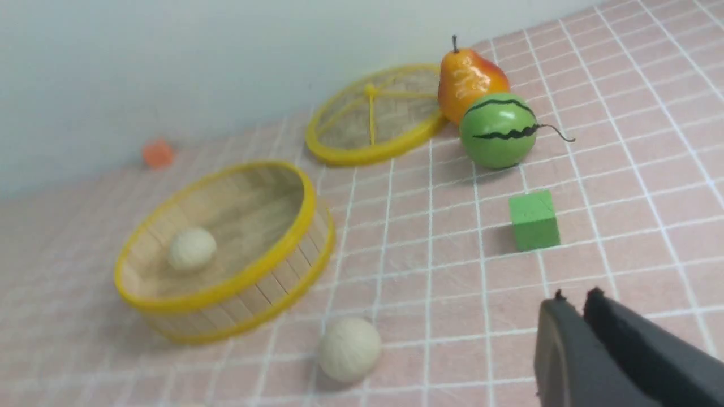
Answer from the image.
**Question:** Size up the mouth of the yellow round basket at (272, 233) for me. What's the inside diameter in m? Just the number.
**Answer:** 0.205

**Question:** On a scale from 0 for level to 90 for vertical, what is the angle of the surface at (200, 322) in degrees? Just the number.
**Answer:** 89

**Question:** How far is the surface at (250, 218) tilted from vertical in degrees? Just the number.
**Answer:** 85

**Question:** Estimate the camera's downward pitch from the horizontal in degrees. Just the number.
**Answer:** 37

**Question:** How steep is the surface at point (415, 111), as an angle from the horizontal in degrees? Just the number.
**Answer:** 12

